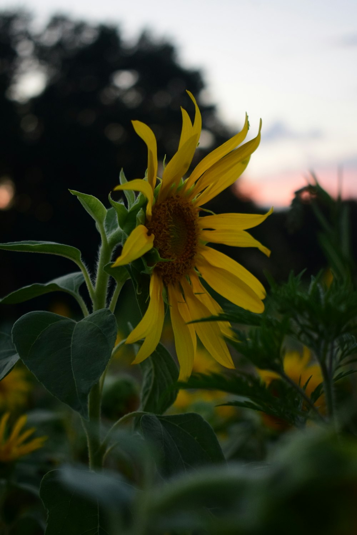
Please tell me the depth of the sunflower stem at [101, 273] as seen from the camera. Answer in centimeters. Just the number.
46.0
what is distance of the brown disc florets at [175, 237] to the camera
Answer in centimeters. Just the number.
47.9
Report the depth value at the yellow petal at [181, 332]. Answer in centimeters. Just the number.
46.8
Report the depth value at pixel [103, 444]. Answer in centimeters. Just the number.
45.3
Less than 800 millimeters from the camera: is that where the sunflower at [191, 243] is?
yes
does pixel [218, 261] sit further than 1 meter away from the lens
no
